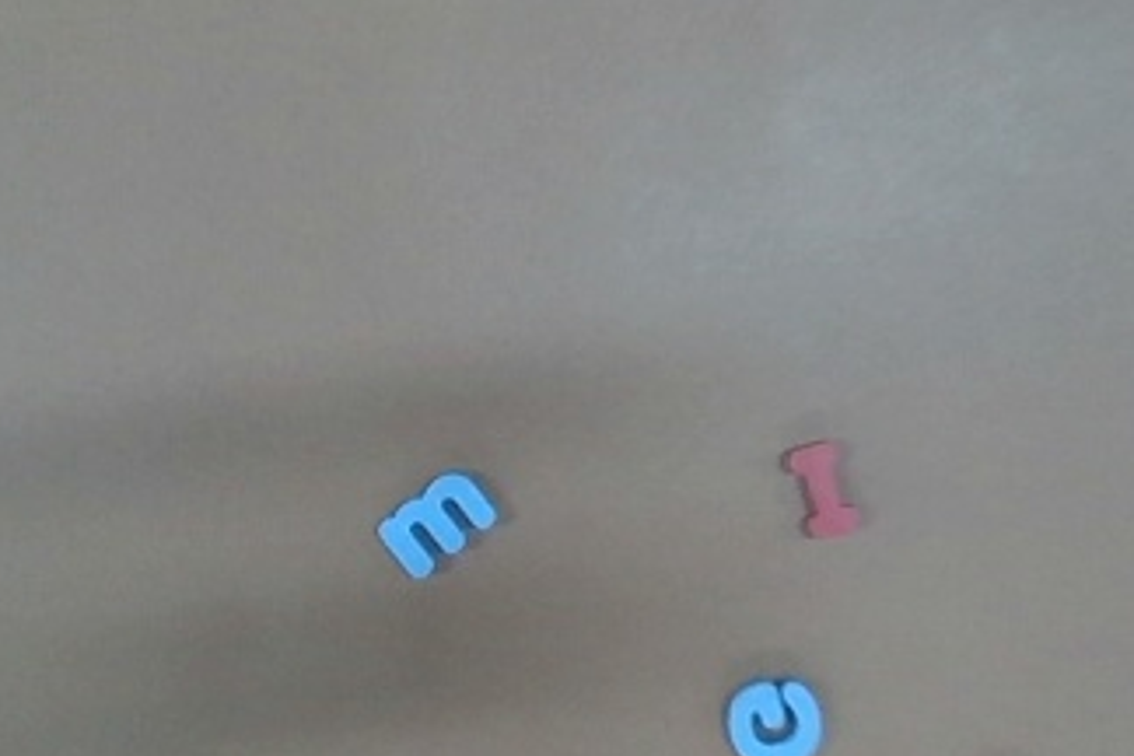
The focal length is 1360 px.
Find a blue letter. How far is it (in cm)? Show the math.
Position in the image: (432, 516)
Edges: (397, 555), (482, 488)
Size in pixels = sqrt((482 - 397)**2 + (555 - 488)**2) = 108 px
True size ~ 3.8 cm
Depth = focal length * true size / size in pixels = 1360 * 3.8 / 108 = 47.9 cm
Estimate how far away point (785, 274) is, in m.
0.483
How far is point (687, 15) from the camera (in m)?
0.480
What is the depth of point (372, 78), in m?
0.483
